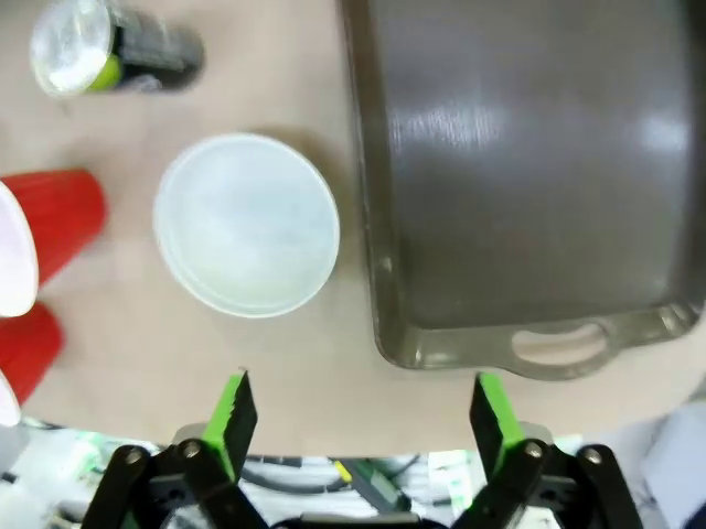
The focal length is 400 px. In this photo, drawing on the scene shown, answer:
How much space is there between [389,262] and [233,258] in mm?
112

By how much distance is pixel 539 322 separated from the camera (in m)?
0.290

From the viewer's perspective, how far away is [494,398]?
11.2cm

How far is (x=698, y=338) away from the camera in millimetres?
293

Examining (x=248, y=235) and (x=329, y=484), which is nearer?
(x=248, y=235)

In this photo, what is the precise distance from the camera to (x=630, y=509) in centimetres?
6.3

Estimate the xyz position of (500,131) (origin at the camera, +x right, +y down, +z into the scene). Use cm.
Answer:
(9.1, -9.1, 23.7)

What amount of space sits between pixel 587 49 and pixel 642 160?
91 mm

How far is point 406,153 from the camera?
247 mm

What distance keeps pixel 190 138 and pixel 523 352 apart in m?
0.291

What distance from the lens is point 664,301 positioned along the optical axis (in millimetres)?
278

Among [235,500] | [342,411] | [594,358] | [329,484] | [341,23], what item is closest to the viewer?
[235,500]

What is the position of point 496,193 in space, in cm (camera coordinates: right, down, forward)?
(9.2, -5.3, 25.3)

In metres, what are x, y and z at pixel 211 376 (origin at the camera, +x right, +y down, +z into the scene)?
(-0.131, 0.092, 0.333)

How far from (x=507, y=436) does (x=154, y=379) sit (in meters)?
0.345

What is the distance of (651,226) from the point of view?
9.97 inches

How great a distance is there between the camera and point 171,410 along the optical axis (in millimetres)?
355

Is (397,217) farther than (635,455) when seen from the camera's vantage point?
No

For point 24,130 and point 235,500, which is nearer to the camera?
point 235,500

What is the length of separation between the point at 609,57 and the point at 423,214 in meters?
0.177

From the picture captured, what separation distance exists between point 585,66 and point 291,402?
35.2 cm

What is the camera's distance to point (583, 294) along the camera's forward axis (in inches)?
10.98

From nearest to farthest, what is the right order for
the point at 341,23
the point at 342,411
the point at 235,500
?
the point at 235,500
the point at 341,23
the point at 342,411
